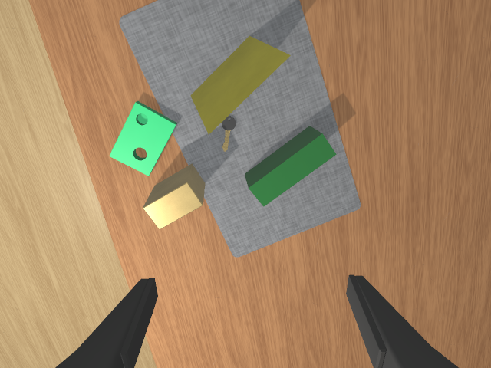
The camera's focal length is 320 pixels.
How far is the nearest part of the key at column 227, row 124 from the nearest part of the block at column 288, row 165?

0.05 m

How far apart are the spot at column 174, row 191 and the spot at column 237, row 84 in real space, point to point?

0.15 m

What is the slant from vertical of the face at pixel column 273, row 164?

1°

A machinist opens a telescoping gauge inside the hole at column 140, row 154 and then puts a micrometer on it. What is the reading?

0.02 m

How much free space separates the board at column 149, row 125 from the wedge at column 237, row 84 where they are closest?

0.04 m

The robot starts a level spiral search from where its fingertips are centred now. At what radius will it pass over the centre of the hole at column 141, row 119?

0.11 m

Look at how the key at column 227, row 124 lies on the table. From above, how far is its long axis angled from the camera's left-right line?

89°

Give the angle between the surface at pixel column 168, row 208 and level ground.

0°

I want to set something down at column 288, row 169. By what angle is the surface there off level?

0°

